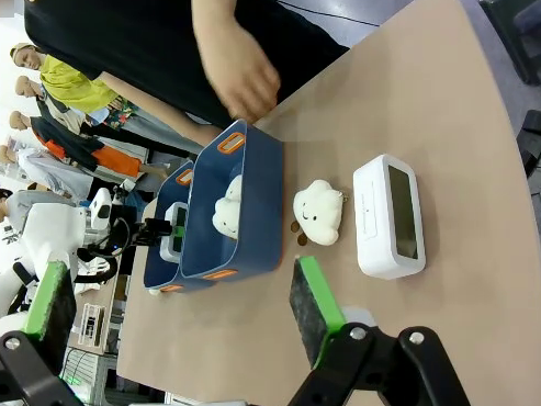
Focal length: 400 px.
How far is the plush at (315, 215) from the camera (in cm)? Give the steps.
True span ≈ 9.1 cm
Edges: (312, 240), (321, 180)
Apparent span = √((321 - 312)² + (240 - 180)²) = 61 px
Depth = focal length × true span / apparent span = 400 × 9.1 / 61 = 59.7 cm
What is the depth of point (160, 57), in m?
0.81
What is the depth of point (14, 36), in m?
4.67
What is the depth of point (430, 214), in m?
0.42
